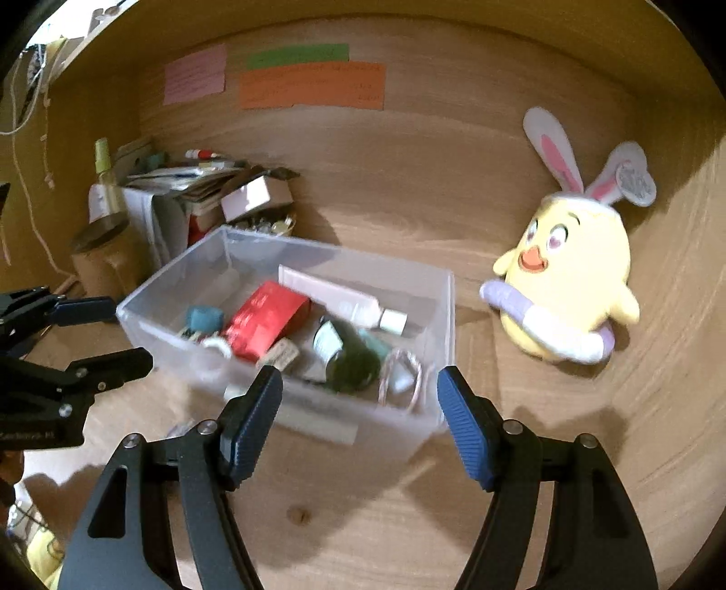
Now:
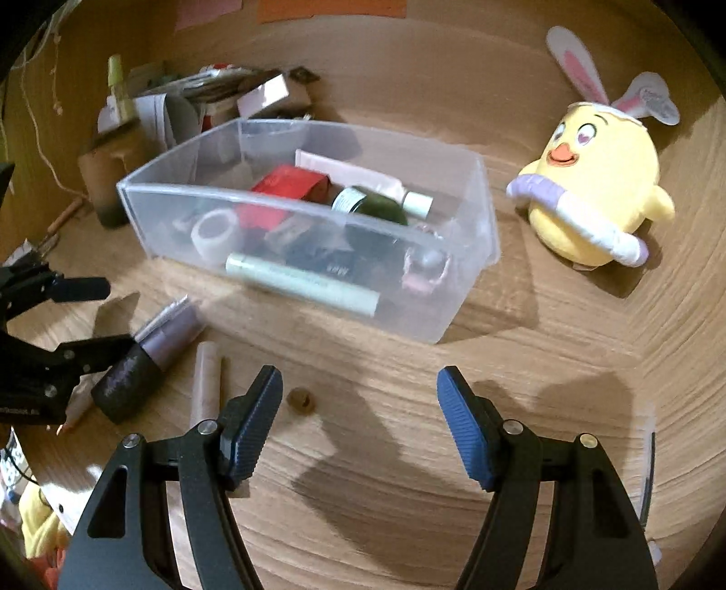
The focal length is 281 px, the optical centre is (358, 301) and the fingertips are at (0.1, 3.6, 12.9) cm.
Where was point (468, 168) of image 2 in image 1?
[440, 285]
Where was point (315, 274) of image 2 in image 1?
[302, 406]
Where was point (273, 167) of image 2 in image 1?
[259, 280]
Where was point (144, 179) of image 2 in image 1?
[138, 302]
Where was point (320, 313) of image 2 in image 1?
[308, 443]
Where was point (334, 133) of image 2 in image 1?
[314, 251]
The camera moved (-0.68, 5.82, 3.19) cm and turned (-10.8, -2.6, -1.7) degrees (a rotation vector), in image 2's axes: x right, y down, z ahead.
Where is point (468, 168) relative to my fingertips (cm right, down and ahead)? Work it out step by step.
In image 1: (440, 285)
Lens distortion: too large to triangulate
Estimated depth: about 21.7 cm
Right of the camera: about 9.9 cm
Down from the camera: about -11.9 cm
Offset = (right, down, depth) - fingertips = (9.9, -11.9, 21.7) - (0.1, 3.6, 12.9) = (9.8, -15.5, 8.8) cm
Would the fingertips close on that exact spot? no
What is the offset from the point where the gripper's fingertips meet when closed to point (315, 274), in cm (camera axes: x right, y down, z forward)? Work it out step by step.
In image 1: (302, 406)
Lens distortion: too large to triangulate
Estimated depth: about 15.3 cm
Right of the camera = (x - centre x) * depth / focal length = (315 - 358) * 15.3 / 281 = -2.3 cm
Down from the camera = (y - centre y) * depth / focal length = (274 - 301) * 15.3 / 281 = -1.5 cm
Offset = (right, down, depth) - fingertips = (-2.3, -1.5, 15.3) - (0.1, 3.6, 12.9) = (-2.4, -5.1, 2.4) cm
Would the fingertips close on that exact spot? no
